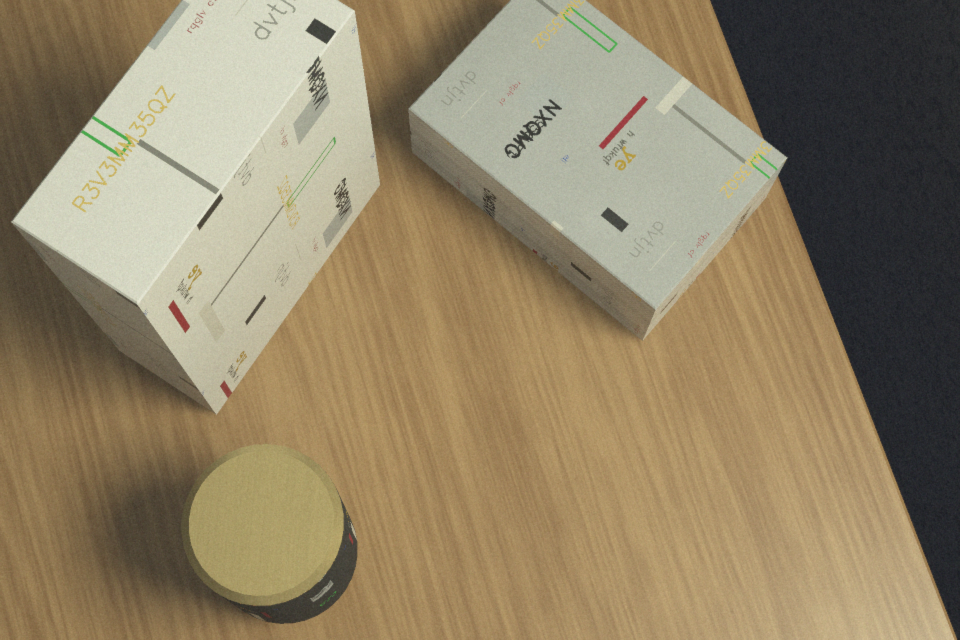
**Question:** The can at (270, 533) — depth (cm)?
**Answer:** 74.0 cm

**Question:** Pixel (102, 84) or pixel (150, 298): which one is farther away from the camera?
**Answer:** pixel (102, 84)

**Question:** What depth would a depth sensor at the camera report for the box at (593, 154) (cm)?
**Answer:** 83.7 cm

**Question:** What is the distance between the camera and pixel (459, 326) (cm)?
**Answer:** 88.0 cm

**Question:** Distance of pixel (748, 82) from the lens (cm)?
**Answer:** 143.3 cm

